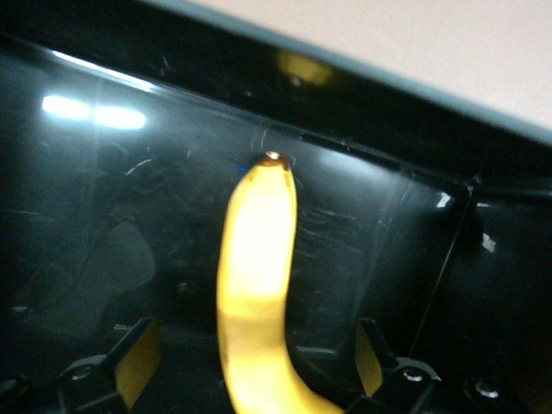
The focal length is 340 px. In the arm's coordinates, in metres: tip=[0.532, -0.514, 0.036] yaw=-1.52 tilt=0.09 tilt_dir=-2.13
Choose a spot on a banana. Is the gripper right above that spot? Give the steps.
Banana: pixel (263, 381)
Going straight down, the gripper lands at: (257, 336)
Offset right in the image ≈ 0.002 m
Offset up in the image ≈ -0.025 m
Image right, in the arm's axes = (cos(yaw), sin(yaw)) = (cos(-1.52), sin(-1.52)) = (0.051, -0.999)
Image up, in the arm's axes = (-sin(yaw), cos(yaw)) = (0.999, 0.051)
Move = offset right * image right + offset up * image up = 0.002 * (0.051, -0.999) + (-0.025) * (0.999, 0.051) = (-0.025, -0.003) m
Target = tip + move = (0.532, -0.514) + (-0.025, -0.003) = (0.507, -0.517) m
Distance to move = sqrt((-0.025)^2 + (-0.003)^2) = 0.025 m
Lined up (within 0.02 m)? 0.025 >= 0.02, so no
